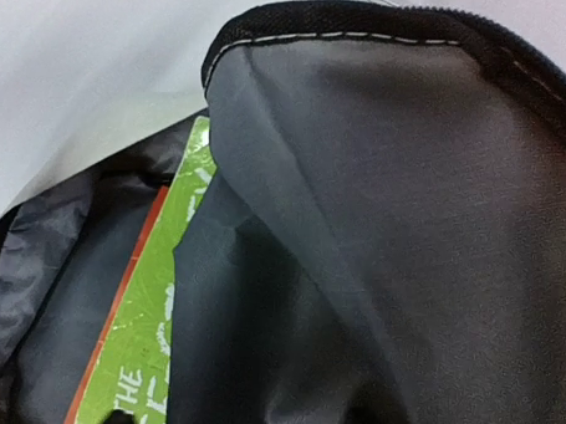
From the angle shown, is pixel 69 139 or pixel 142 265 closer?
pixel 142 265

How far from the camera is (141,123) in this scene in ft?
0.96

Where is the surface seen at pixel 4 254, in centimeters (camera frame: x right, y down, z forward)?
(-17.3, 2.7, 22.7)

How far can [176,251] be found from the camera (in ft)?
0.49

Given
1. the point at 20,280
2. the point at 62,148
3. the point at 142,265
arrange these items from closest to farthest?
the point at 142,265
the point at 20,280
the point at 62,148

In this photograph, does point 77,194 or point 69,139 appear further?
point 69,139

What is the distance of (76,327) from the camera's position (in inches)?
9.35

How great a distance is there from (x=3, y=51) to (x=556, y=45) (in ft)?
1.57

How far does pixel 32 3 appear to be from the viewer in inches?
13.15

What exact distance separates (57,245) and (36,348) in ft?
0.23

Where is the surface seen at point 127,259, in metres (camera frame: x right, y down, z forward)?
(-0.094, 0.029, 0.248)

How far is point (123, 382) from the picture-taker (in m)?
0.14

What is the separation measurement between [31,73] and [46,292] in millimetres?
196

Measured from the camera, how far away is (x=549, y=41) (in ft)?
0.92

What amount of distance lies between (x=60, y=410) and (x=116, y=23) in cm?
30.2

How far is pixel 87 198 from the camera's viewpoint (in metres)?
0.24

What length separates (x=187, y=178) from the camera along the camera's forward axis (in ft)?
0.52

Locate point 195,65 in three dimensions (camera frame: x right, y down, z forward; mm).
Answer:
(-64, -110, 303)

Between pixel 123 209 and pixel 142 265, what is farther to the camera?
pixel 123 209

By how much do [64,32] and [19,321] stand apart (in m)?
0.25

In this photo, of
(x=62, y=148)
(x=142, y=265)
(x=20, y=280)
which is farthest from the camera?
(x=62, y=148)

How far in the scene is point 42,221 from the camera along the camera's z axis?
0.759 ft

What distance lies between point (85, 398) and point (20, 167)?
223 millimetres
